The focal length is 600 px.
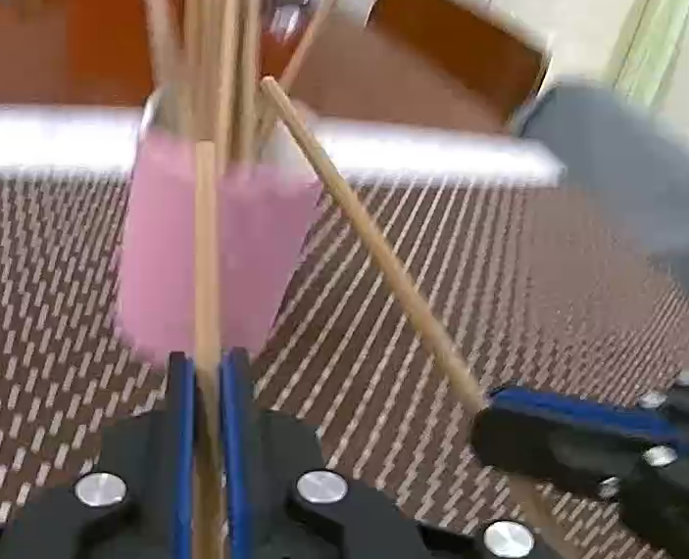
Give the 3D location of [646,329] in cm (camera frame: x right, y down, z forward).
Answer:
(24.9, 4.5, 44.9)

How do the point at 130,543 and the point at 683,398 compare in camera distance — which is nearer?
the point at 130,543

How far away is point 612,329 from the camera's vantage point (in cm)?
43.2

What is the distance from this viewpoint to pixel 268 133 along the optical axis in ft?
0.91

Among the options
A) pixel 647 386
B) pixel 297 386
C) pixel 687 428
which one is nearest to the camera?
pixel 687 428

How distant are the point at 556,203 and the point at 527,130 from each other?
23.9 centimetres

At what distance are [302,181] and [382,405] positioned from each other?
130 millimetres

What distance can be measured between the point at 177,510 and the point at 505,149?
2.058 ft

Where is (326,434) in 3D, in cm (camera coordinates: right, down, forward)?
(-0.6, 7.2, 27.8)

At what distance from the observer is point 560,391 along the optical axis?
0.36 meters

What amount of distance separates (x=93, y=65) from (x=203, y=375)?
0.49 metres

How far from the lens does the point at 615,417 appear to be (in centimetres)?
14.5

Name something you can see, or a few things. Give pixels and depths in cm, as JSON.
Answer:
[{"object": "wooden chopstick", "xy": [207, 269], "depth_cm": 13.7}, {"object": "grey cushion", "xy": [677, 210], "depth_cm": 62.6}, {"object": "wooden table", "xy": [1, 54], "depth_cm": 47.9}]

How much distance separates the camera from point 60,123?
411 mm

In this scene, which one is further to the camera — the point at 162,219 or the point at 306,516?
the point at 162,219

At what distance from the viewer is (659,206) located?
0.64 metres

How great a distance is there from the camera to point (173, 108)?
0.25 meters

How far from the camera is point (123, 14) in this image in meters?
0.66
